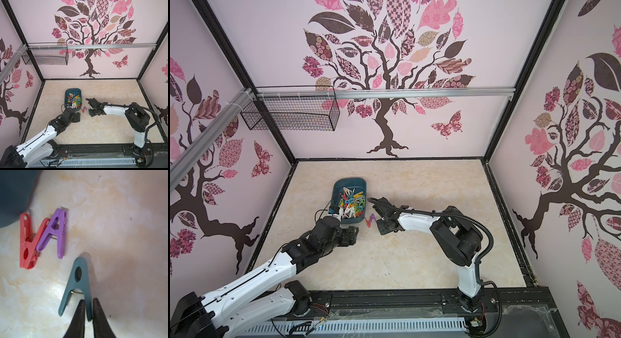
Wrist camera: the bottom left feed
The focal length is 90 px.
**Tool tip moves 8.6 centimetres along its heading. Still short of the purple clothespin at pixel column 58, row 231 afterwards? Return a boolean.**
False

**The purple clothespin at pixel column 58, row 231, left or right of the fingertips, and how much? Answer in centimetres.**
3.4 centimetres left

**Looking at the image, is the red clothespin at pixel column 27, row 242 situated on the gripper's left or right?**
Left

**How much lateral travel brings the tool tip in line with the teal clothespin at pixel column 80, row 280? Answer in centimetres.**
1.1 centimetres left

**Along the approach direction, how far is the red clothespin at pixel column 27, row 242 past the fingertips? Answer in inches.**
Around 1.2 inches

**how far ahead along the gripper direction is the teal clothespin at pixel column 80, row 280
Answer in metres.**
Around 0.011 metres

